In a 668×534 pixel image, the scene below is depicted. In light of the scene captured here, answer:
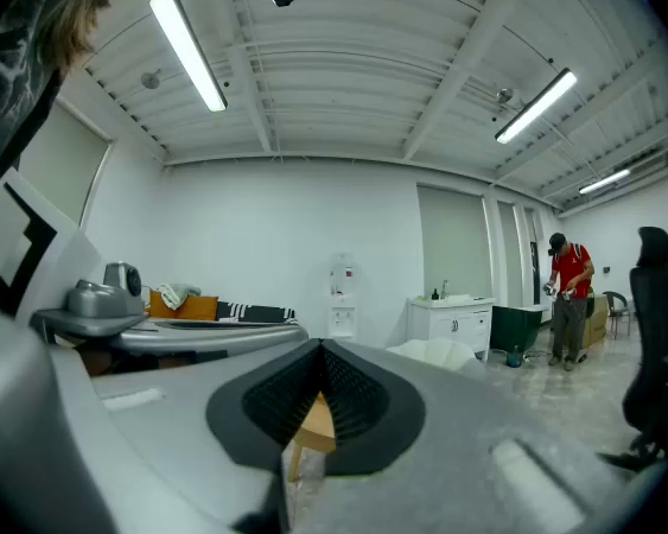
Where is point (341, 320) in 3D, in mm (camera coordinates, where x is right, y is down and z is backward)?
(75, 555, -1816)

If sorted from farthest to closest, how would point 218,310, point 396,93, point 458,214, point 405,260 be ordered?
point 458,214
point 405,260
point 218,310
point 396,93

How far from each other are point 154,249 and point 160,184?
112.6 cm

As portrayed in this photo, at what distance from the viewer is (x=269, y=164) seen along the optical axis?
2.191 m

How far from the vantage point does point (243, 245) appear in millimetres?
2083

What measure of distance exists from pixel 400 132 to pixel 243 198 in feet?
7.388

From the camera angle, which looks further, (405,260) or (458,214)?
(458,214)

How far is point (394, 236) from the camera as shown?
2263mm

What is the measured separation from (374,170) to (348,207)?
720 millimetres

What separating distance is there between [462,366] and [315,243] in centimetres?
190.5

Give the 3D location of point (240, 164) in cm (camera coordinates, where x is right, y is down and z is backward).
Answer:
(-135.4, -148.1, -215.3)

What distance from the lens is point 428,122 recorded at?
4.788 ft

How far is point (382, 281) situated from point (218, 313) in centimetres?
202.1

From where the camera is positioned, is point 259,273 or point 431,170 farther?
point 431,170

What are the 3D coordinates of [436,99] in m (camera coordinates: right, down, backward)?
(1.063, -1.642, -1.230)

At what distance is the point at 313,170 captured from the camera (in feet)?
7.345

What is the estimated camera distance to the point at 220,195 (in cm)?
209.4

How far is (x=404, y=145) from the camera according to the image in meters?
2.072

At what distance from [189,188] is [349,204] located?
2.409 meters

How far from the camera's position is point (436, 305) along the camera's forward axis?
67.72 inches

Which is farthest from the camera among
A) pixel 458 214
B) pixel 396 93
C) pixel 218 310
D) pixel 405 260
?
pixel 458 214

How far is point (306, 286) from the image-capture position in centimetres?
211.8

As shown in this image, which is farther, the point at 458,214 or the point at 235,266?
the point at 458,214
